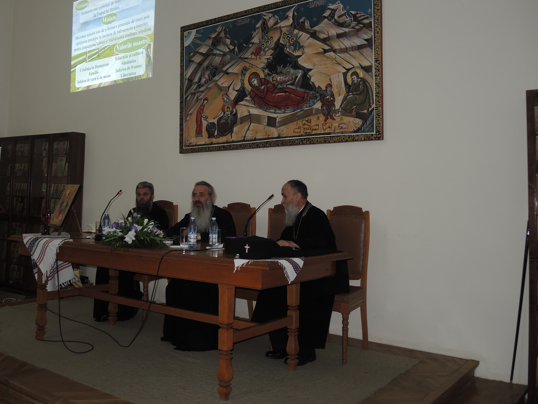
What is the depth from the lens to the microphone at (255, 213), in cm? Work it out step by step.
Edge pixels: (271, 194), (243, 234)
Real size across the view ≈ 35.6 cm
Size in pixels = √((271 - 243)² + (234 - 194)²) = 49 px
Focal length ≈ 530 px
Distance = focal length × real size / size in pixels = 530 × 35.6 / 49 = 385.1 cm
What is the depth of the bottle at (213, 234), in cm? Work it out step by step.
Edge pixels: (213, 217), (213, 246)
Real size across the view ≈ 21.7 cm
Size in pixels = 246 - 217 = 29 px
Distance = focal length × real size / size in pixels = 530 × 21.7 / 29 = 396.6 cm
